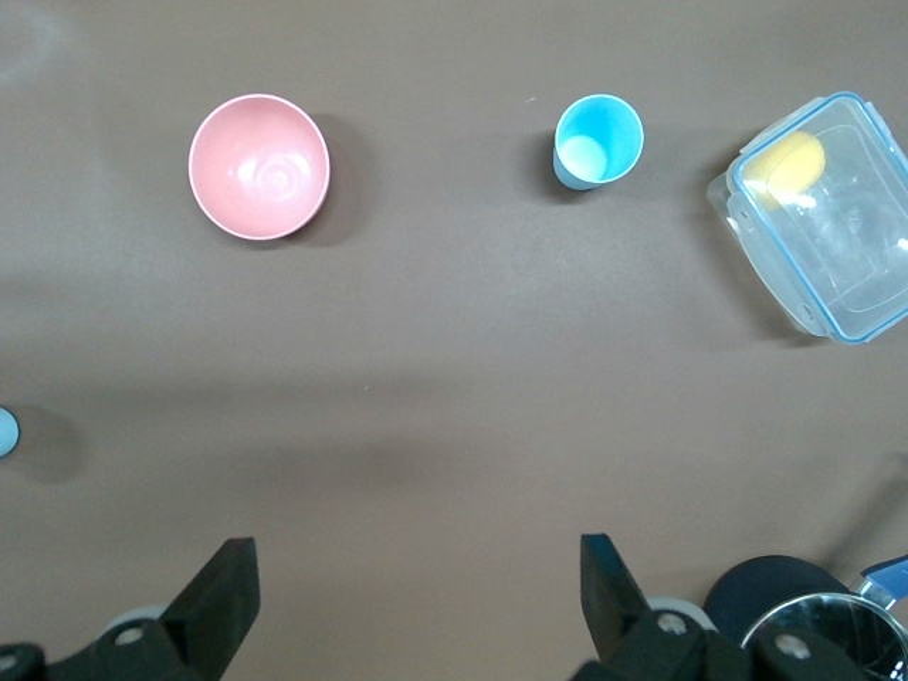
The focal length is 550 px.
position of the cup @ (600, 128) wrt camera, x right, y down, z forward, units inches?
(5.5, -8.2, 21.0)

